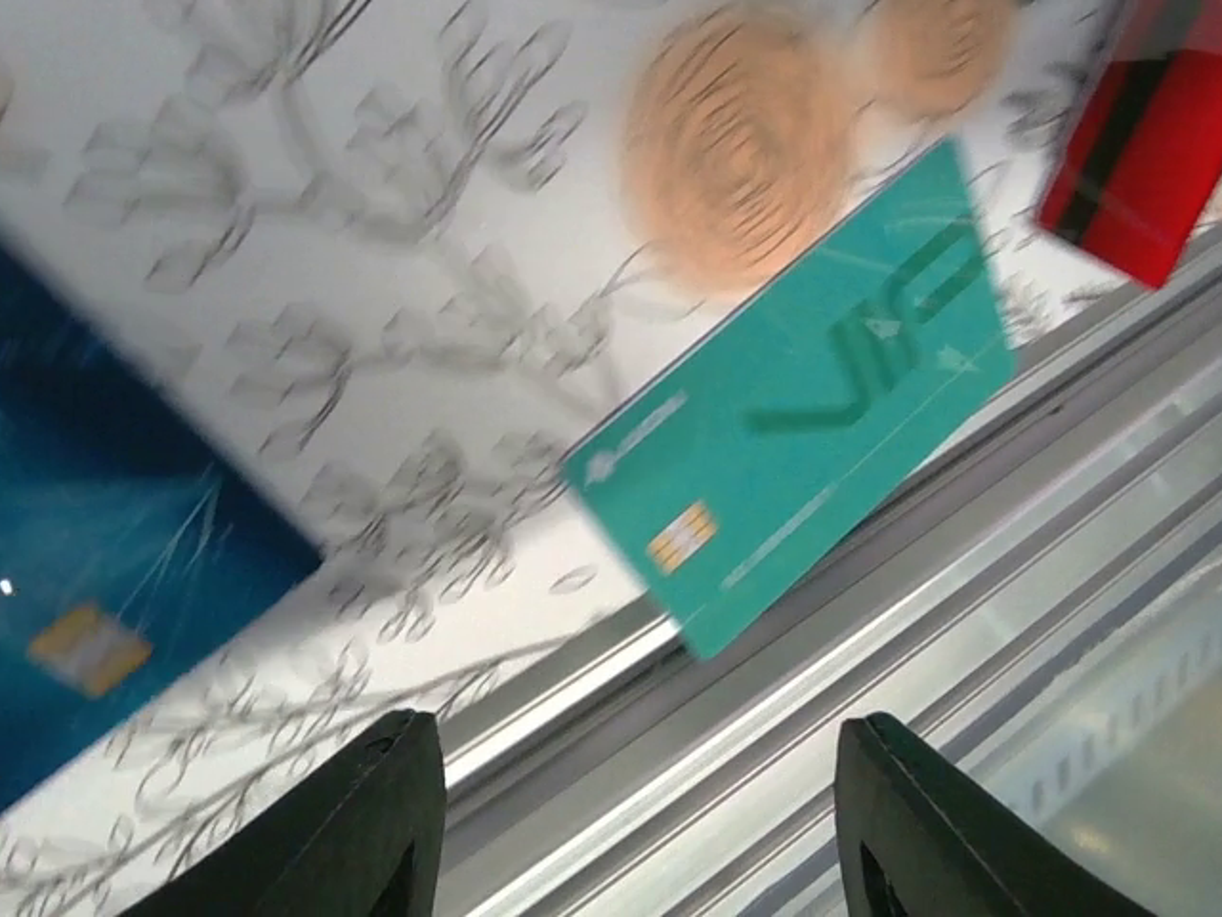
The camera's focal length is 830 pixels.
Question: Judging sizes from this photo as if everything were the same distance away, would you underestimate or overestimate the size of the teal card near x=774, y=438 relative to the blue VIP card near x=54, y=549?
Answer: underestimate

Question: Using pixel coordinates with the origin at the top-left corner, does the teal card near x=774, y=438 have a larger x value than the blue VIP card near x=54, y=549?
Answer: yes

Question: Reading the image from its left edge, does the blue VIP card near x=54, y=549 come later than the teal card near x=774, y=438?
Answer: no

